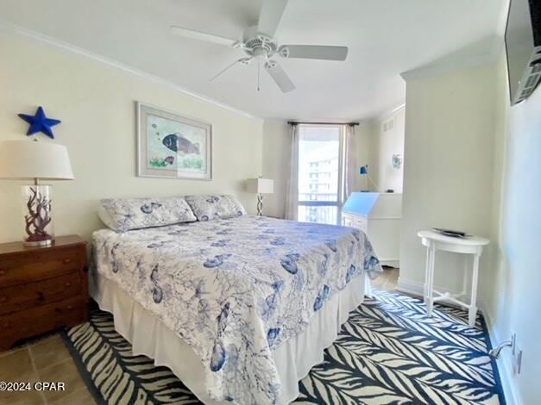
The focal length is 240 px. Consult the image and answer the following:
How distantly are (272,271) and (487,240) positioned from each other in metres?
1.99

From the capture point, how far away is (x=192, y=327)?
1226mm

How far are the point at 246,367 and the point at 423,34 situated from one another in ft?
8.92

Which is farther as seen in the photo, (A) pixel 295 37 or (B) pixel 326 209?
(B) pixel 326 209

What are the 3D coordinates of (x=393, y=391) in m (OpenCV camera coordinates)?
(0.71, 1.10, 1.42)

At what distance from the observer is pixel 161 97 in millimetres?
2976

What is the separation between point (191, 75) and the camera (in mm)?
2808

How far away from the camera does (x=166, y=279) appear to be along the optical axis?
143 cm

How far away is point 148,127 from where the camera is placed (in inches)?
112

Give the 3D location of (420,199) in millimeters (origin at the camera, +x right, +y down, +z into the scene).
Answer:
(1662, -32, 2714)

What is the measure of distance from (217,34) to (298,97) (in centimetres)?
169

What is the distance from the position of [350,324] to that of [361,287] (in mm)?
424

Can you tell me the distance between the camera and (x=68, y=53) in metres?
2.25

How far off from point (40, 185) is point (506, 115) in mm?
3841

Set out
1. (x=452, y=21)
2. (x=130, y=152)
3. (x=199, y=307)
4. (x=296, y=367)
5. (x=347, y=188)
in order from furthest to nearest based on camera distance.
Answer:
(x=347, y=188) → (x=130, y=152) → (x=452, y=21) → (x=296, y=367) → (x=199, y=307)

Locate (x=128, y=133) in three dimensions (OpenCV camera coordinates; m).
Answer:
(-1.57, -0.76, 2.71)

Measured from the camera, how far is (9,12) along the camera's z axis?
1.81m

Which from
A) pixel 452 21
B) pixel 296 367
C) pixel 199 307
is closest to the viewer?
pixel 199 307

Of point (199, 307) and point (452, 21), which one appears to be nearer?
point (199, 307)

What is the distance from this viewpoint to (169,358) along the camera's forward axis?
4.77 ft

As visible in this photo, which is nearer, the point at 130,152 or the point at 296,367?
the point at 296,367

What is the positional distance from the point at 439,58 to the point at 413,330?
256cm

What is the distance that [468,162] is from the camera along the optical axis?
244 cm
